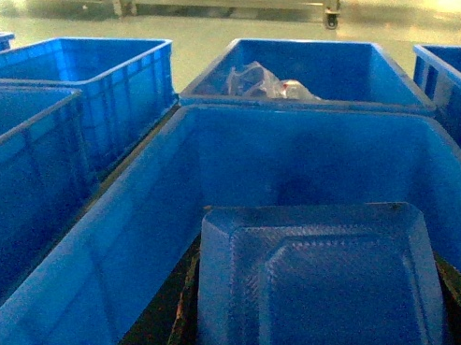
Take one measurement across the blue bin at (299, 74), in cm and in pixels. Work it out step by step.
Real size ≈ 34.0 cm
Edges: (205, 70), (409, 79)
Size in the image = √((409 − 205)² + (79 − 70)²) = 204 px
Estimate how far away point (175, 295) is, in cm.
6.8
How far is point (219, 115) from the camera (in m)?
0.49
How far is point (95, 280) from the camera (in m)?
0.26
